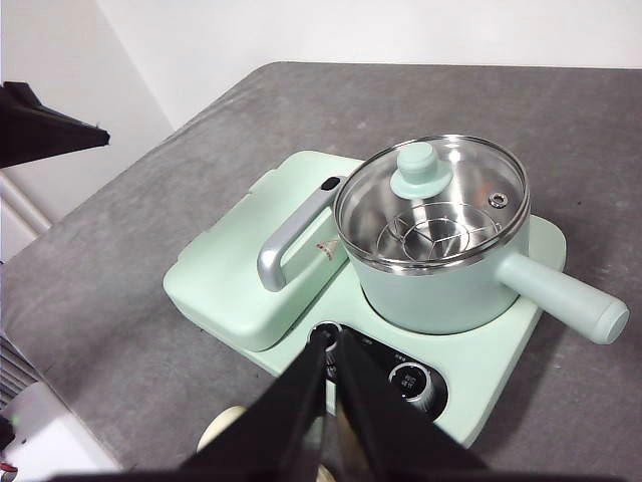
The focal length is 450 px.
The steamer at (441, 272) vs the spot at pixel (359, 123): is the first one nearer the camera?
yes

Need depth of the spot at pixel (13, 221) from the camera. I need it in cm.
roughly 133.9 cm

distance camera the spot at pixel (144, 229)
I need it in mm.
roughly 732 mm

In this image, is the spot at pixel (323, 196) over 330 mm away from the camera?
yes

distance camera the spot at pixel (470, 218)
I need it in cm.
roughly 36.2 cm

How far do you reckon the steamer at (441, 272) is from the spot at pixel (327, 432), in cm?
roughly 18.8 cm

